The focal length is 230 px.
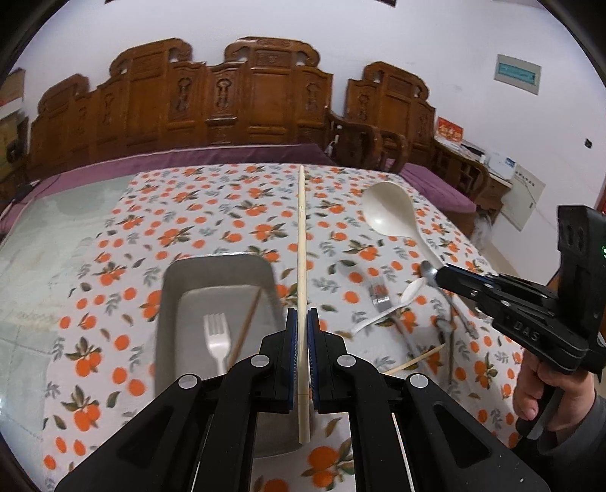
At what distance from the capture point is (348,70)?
103.4 centimetres

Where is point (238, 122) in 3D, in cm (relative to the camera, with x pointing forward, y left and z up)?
(104.5, 33.8, 71.5)

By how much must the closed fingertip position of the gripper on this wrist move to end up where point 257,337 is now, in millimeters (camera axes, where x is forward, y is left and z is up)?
(112, 49, -53)

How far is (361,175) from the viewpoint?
67.4 centimetres

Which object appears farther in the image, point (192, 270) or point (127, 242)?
point (127, 242)

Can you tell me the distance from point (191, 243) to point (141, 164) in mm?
858

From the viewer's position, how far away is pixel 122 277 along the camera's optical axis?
0.263 metres

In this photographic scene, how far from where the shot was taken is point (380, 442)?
44mm

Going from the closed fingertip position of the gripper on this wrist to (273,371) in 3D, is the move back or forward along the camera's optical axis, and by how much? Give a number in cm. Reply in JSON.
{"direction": "back", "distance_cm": 5.2}

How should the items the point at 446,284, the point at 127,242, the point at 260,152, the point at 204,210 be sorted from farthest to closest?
the point at 260,152
the point at 204,210
the point at 127,242
the point at 446,284

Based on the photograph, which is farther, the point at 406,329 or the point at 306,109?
the point at 306,109

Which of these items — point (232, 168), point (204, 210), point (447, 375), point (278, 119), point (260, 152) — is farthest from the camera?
point (278, 119)

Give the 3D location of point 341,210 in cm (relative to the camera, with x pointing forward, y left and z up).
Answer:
(48.0, -8.2, 10.0)

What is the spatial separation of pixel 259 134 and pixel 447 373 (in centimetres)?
126.1

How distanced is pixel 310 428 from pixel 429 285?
287 millimetres

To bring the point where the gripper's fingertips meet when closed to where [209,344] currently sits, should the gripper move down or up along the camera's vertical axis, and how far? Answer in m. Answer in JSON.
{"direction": "down", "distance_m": 0.054}

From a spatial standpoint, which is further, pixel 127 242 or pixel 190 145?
pixel 190 145

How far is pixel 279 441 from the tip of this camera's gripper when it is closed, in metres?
0.139

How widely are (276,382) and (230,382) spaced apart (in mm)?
16

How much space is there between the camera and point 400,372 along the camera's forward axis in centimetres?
23.0

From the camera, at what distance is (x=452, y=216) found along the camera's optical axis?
38.98 inches

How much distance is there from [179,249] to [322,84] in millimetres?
1237

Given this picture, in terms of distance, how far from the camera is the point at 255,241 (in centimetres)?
36.5

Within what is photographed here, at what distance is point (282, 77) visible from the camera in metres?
0.976

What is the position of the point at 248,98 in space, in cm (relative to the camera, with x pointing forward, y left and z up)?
(99.6, 28.6, 84.1)

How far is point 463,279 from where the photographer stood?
6.07 inches

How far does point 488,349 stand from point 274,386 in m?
0.370
